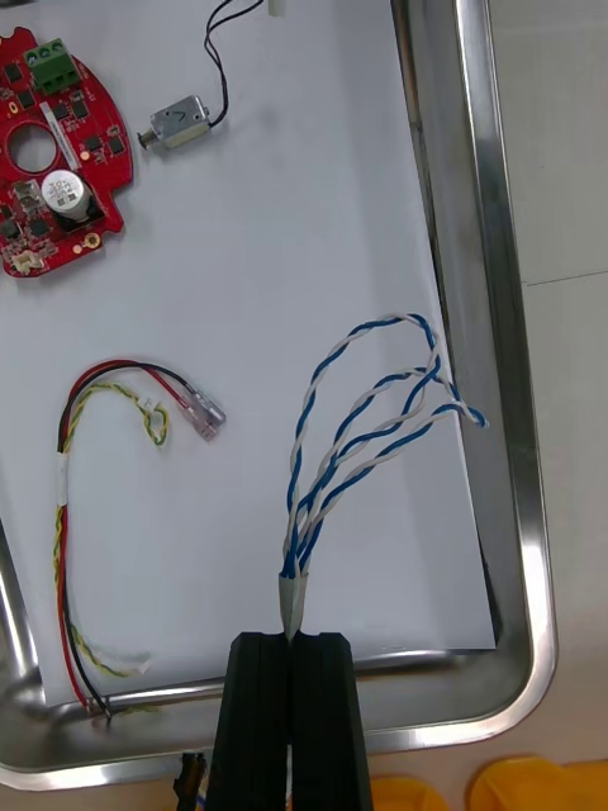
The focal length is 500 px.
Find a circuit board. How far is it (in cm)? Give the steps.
Location: (89, 136)
Opposite edges: (66, 52), (66, 262)
Span in the image = 262 - 52 = 210 px
Physical span ≈ 7.6 cm
Distance from the camera = focal length × physical span / span in the image = 500 × 7.6 / 210 = 18.1 cm
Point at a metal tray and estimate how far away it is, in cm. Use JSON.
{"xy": [449, 63], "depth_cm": 17.3}
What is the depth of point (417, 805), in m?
0.230
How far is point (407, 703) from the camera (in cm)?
21.1
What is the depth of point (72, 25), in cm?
19.7
